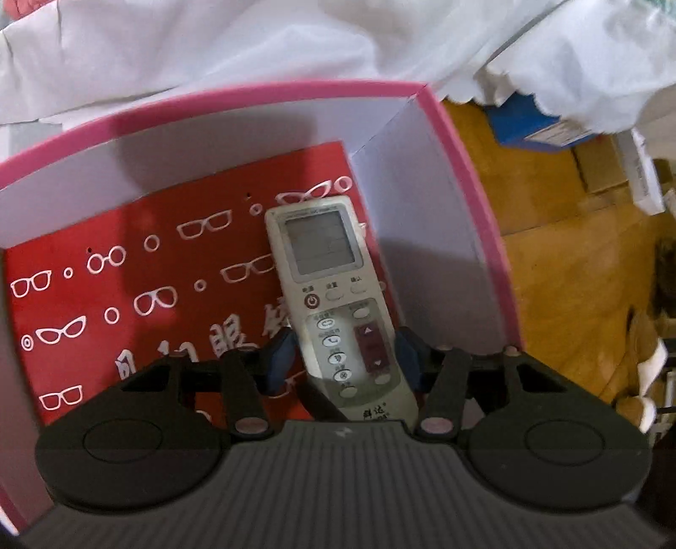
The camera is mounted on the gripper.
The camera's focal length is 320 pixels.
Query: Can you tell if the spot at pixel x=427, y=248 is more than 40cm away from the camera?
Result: No.
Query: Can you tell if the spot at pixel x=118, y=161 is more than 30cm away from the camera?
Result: No.
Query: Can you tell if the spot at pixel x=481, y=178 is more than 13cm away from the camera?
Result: Yes.
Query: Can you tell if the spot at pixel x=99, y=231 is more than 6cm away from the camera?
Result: Yes.
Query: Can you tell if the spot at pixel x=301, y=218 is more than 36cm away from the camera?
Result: No.
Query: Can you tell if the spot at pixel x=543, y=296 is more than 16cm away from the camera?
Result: Yes.
